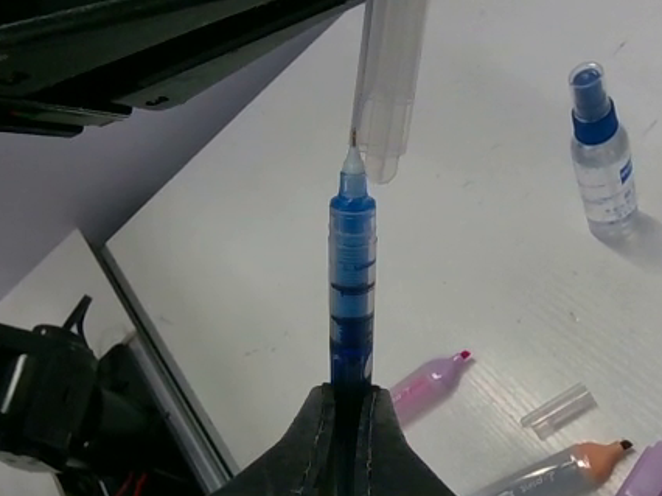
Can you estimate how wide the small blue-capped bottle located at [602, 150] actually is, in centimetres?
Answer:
approximately 3.0 centimetres
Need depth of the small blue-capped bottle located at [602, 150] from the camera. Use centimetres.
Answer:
approximately 33.2 centimetres
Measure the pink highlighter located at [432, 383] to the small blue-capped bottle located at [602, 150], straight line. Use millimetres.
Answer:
approximately 174 millimetres
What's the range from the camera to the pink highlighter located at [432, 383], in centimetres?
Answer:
approximately 40.3 centimetres
